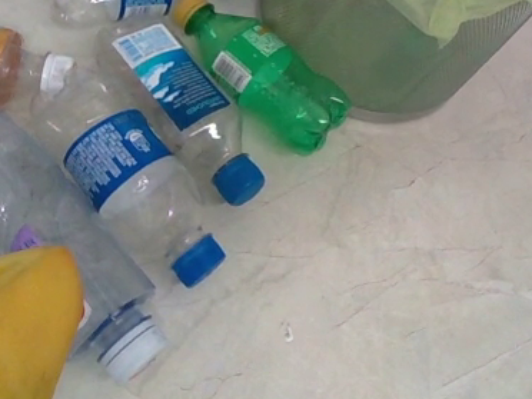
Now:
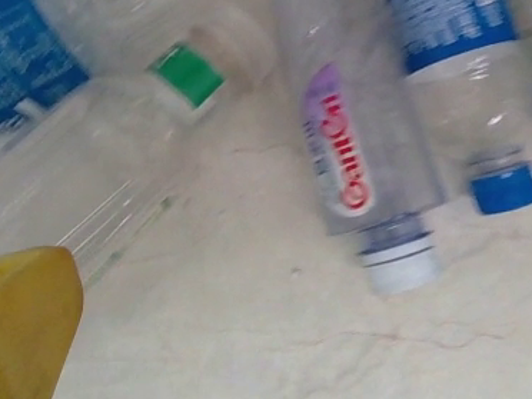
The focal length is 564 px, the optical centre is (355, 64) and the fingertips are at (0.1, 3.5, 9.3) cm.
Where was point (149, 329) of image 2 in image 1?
out of view
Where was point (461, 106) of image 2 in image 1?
[143, 216]
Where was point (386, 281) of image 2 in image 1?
[123, 367]
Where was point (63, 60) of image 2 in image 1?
out of view
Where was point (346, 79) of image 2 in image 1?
[42, 232]
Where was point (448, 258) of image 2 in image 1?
[181, 334]
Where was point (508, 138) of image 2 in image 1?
[187, 222]
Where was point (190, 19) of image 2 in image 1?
out of view
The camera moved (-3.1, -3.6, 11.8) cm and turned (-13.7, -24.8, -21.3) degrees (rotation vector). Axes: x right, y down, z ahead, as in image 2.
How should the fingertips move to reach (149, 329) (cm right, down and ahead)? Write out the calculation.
Same point in image 1: out of view, so can't triangulate
Depth by eye ≈ 24.6 cm
Right of the camera ≈ -9.1 cm
Down from the camera ≈ 11.7 cm
Offset = (right, down, depth) - fingertips = (-9.1, 11.7, 24.6) - (0.1, 3.5, 9.3) = (-9.2, 8.2, 15.3) cm
Between the fingers? no
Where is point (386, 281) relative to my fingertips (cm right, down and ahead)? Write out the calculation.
Same point in image 1: (123, 367)
Lens distortion: small
Corrected for the turn = (123, 367) rotated by (13.7, 24.8, 21.3) degrees = (328, 147)
Shift in y = 147 - 281 = -134 px
Pixels from centre = 147 - 64 = 83 px
Depth = (focal length * move down - pixels from centre * move ahead) / shift = (564 * (-3.6) - 83 * 11.8) / (-134) = (-2030.4 - 979.4) / (-134) = -3009.8 / (-134) = 22.5 cm
Right of the camera = (x - centre x) * depth / focal length = (386 - 355) * 22.5 / 564 = 1.2 cm
Down from the camera = (y - centre y) * depth / focal length = (281 - 64) * 22.5 / 564 = 8.7 cm
Offset = (right, down, depth) - fingertips = (1.2, 8.7, 22.5) - (0.1, 3.5, 9.3) = (1.1, 5.2, 13.2) cm
Between the fingers? no
